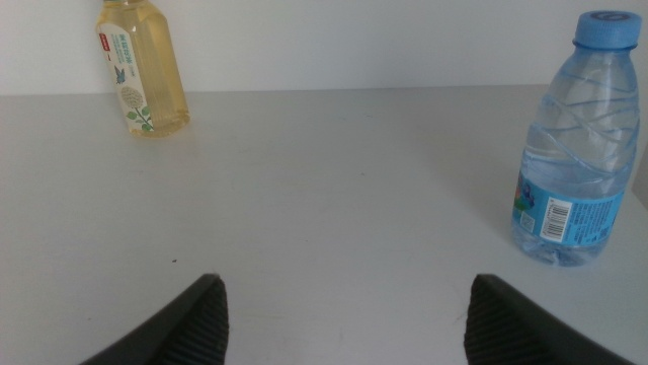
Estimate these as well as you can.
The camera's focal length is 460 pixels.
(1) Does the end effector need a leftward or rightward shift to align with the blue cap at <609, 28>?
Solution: right
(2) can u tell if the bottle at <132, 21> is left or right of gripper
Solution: left
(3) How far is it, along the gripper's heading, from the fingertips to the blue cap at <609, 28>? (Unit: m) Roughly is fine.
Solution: about 0.16 m
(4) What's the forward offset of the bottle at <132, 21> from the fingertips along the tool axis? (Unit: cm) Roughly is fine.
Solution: about 39 cm
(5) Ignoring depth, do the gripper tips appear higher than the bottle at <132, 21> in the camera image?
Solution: no
